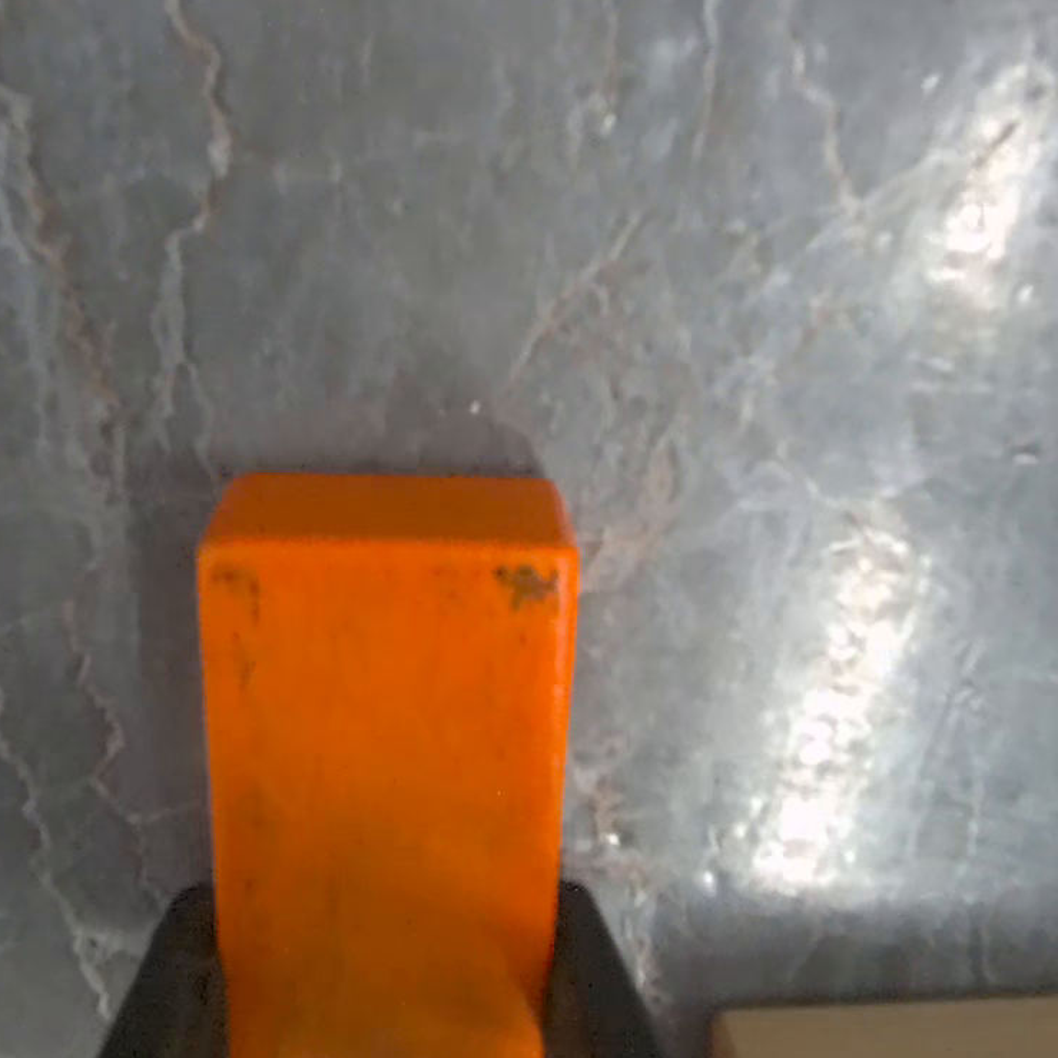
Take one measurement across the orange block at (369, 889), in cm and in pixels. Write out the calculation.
Real span ≈ 2.8 cm
Opposite edges: (218, 889), (556, 889)
Span in the image = 556 - 218 = 338 px
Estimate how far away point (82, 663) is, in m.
0.092
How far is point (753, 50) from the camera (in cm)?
7.6
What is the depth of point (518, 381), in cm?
8.4
